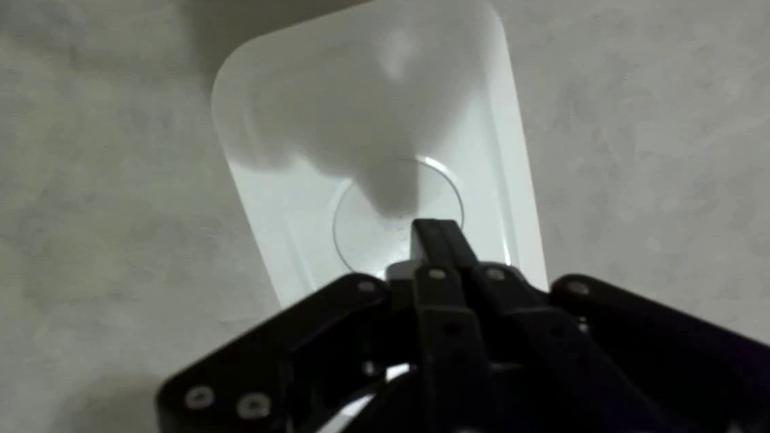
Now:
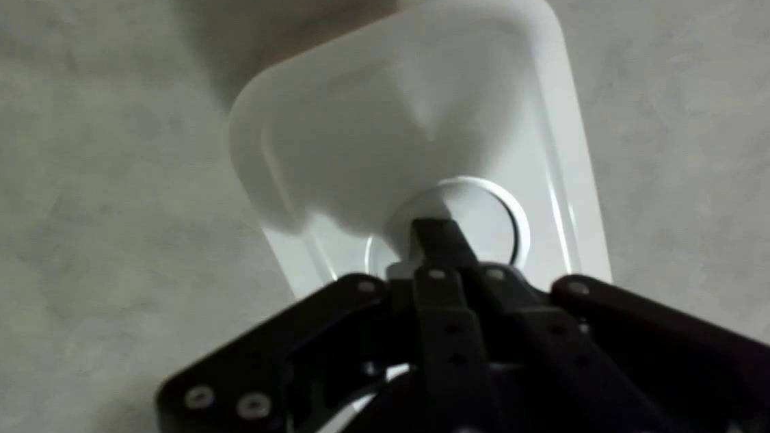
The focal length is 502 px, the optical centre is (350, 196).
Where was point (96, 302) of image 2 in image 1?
[71, 289]
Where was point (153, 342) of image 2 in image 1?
[123, 334]
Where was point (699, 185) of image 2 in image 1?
[649, 220]
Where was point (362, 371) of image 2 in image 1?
on the gripper
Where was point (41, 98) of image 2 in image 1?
[43, 88]
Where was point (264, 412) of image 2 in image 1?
on the gripper
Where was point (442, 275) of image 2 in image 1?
on the gripper
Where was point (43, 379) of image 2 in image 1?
[10, 363]
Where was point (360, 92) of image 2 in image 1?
[328, 84]
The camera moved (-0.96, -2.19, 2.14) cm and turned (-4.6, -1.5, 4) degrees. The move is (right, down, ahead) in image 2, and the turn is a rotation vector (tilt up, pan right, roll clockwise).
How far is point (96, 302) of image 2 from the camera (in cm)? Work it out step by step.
In image 1: (71, 289)
Lens distortion: small
With the camera's turn undone = (71, 289) rotated by (4.6, 1.5, -4) degrees = (97, 265)
Parallax in y = 265 - 302 = -37 px
Pixels from centre = 265 - 196 = 69 px
Depth = (focal length * move down - pixels from centre * move ahead) / parallax = (502 * (-2.19) - 69 * 2.14) / (-37) = (-1099.38 - 147.66) / (-37) = -1247.04 / (-37) = 33.7 cm
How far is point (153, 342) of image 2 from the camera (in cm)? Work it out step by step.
In image 1: (123, 334)
Lens distortion: small
With the camera's turn undone = (123, 334) rotated by (4.6, 1.5, -4) degrees = (151, 305)
Parallax in y = 305 - 342 = -37 px
Pixels from centre = 305 - 196 = 109 px
Depth = (focal length * move down - pixels from centre * move ahead) / parallax = (502 * (-2.19) - 109 * 2.14) / (-37) = (-1099.38 - 233.26) / (-37) = -1332.64 / (-37) = 36.0 cm
